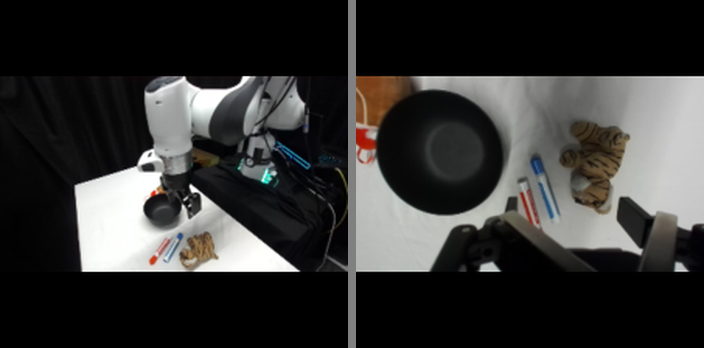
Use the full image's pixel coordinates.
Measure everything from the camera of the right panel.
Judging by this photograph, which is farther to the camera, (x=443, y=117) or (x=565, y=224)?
(x=565, y=224)

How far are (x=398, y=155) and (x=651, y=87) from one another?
16.03 inches

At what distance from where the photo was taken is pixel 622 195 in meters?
0.34

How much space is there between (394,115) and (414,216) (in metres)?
0.18

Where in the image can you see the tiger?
(592, 165)

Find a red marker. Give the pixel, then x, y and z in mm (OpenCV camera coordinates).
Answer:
(529, 204), at (-3, 48, 324)

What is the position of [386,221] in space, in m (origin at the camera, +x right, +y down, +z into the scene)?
(-0.267, 0.084, 0.347)

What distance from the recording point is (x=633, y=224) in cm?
12.7

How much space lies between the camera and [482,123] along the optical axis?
0.932ft

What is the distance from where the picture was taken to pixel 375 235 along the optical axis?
35.3 centimetres

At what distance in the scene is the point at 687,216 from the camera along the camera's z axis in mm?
344

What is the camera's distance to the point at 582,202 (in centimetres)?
29.7

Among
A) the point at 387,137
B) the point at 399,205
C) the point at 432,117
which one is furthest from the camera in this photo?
the point at 399,205

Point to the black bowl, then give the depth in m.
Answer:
(440, 151), 0.315 m

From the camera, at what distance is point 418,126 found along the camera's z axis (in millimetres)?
292

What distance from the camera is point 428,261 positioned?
366 mm

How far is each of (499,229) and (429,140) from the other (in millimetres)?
271

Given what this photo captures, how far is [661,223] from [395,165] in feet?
1.07

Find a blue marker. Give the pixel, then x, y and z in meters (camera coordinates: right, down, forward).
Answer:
[544,186], at (0.024, 0.018, 0.317)

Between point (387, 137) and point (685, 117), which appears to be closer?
point (387, 137)

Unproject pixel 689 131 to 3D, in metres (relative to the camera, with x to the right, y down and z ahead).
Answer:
(0.264, -0.075, 0.313)
